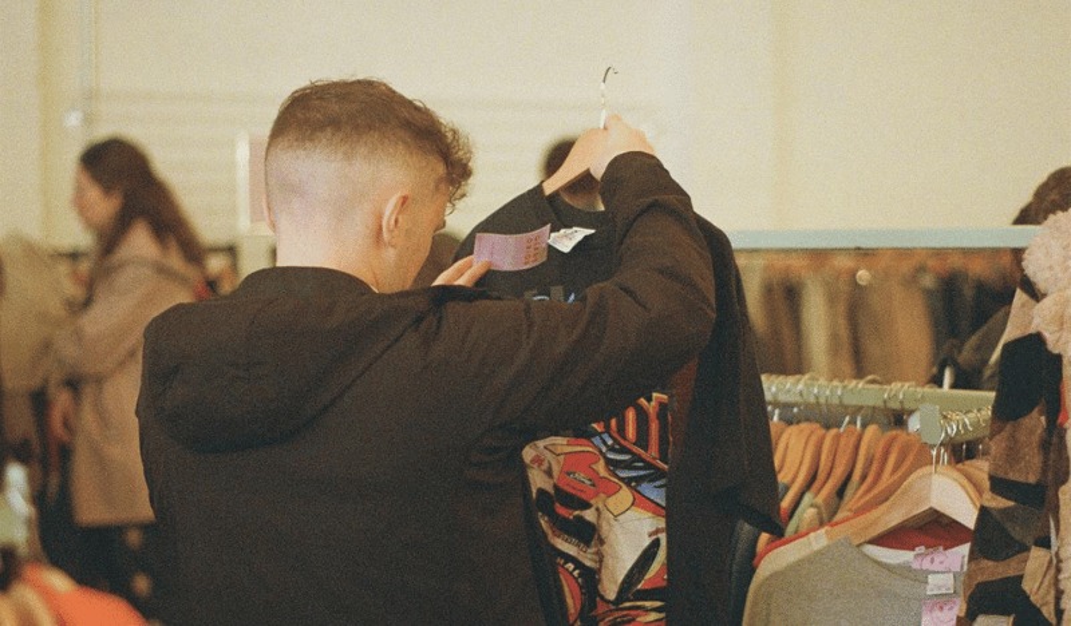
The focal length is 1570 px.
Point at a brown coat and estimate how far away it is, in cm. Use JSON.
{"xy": [115, 373], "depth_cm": 474.9}
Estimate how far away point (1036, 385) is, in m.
2.471
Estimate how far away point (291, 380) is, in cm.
211.2
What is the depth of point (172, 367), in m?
2.142
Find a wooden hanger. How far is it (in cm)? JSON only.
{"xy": [916, 504], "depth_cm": 262.1}
